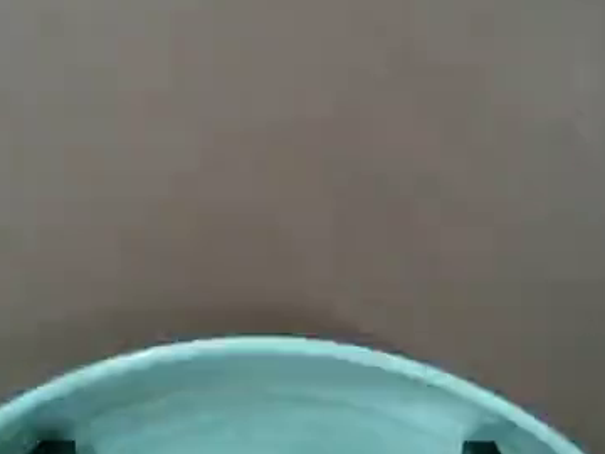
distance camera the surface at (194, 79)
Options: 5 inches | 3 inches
5 inches
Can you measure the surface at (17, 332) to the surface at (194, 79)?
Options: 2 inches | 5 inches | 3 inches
3 inches
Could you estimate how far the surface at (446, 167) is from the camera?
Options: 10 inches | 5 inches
5 inches
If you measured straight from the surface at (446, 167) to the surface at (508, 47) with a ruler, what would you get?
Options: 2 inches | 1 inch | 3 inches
1 inch
